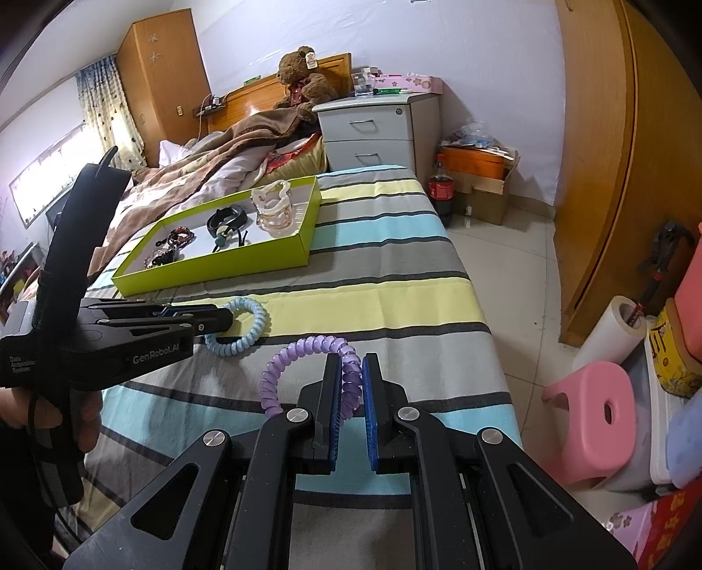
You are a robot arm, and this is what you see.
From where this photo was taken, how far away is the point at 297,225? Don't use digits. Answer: Thirty centimetres.
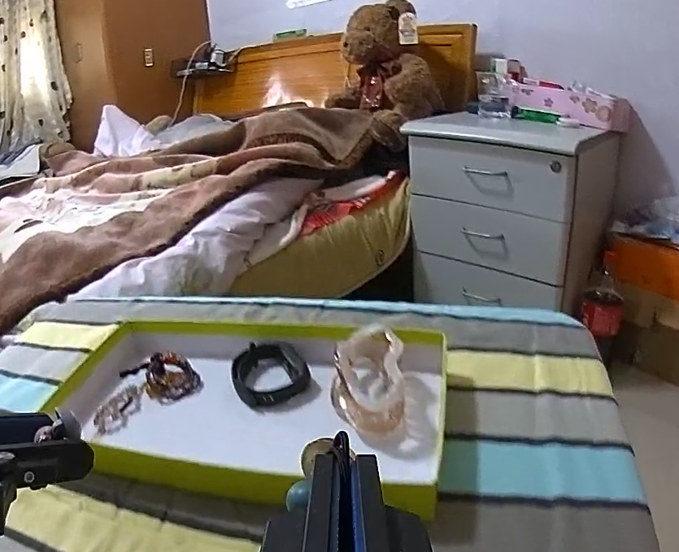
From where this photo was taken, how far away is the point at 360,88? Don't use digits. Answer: One hundred thirty-six centimetres.
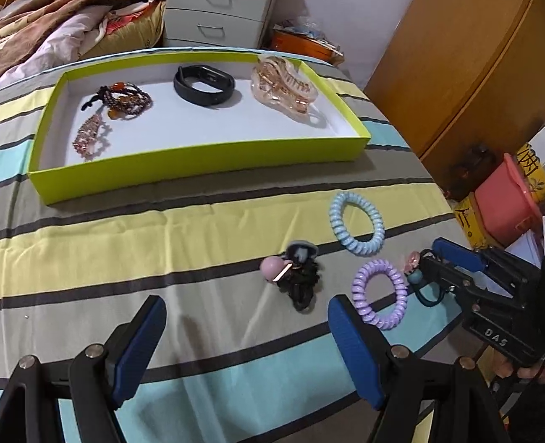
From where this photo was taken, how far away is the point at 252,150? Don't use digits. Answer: Eighteen centimetres.
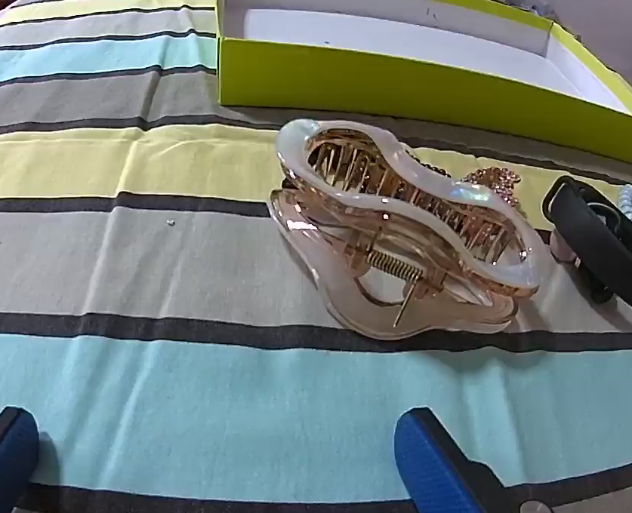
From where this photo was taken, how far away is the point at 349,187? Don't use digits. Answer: Fifteen centimetres.
